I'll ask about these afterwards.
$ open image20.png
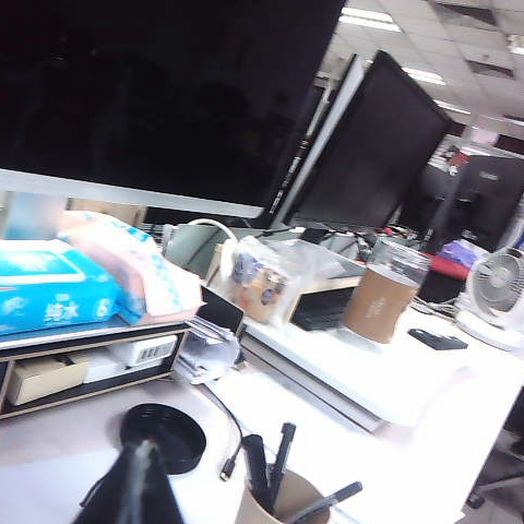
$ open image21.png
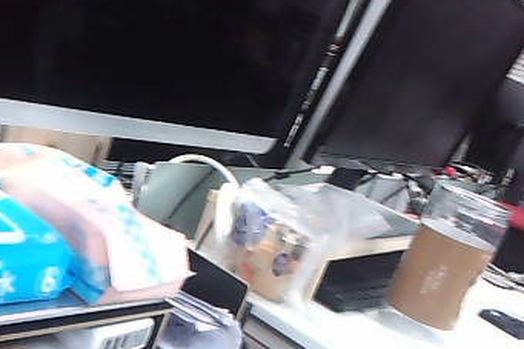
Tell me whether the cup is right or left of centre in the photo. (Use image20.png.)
right

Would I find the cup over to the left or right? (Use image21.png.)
right

